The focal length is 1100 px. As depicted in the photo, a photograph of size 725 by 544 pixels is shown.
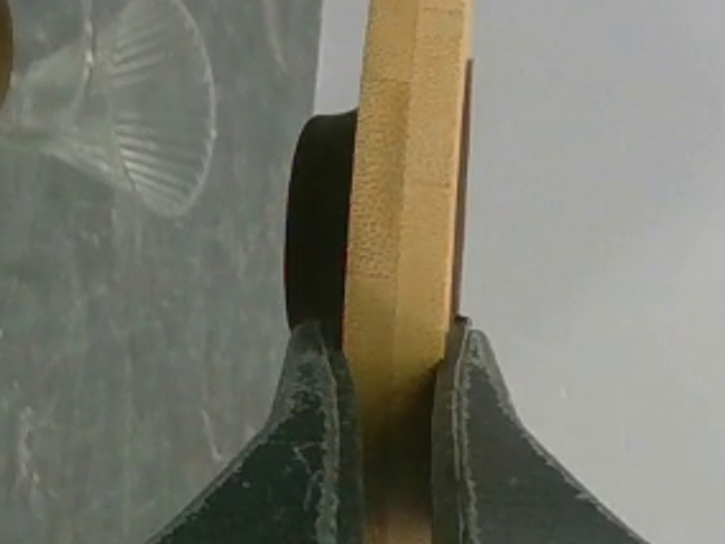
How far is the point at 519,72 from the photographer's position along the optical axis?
2.662 ft

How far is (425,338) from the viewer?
0.417 feet

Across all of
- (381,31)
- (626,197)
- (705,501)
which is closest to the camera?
(381,31)

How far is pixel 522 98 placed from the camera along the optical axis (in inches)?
31.76

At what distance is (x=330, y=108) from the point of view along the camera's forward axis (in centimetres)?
85.2

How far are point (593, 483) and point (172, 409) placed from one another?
0.282 m

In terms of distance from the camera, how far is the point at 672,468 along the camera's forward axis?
71.2 centimetres

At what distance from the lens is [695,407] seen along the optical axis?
71.6 cm

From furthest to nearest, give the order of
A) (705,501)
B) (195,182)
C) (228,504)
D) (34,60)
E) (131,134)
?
(705,501), (195,182), (131,134), (34,60), (228,504)

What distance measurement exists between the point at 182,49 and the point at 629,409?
1.210 ft

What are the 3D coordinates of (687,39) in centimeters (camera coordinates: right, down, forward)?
(23.6, -16.8, 77.7)

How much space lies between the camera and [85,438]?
55.3cm

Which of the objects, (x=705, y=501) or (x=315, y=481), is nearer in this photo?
(x=315, y=481)

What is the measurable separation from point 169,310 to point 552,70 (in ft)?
1.144

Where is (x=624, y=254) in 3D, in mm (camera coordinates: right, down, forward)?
(182, -13, 755)

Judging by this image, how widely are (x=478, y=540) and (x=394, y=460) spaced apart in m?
0.019

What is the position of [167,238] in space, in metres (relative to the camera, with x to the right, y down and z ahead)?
(-0.110, -0.019, 0.632)

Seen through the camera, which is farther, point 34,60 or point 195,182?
point 195,182

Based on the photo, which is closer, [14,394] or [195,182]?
[14,394]

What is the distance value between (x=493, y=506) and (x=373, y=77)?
59mm

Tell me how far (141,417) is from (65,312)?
0.090 meters

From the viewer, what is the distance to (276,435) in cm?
10.7

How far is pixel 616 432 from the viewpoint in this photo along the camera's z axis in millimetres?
729
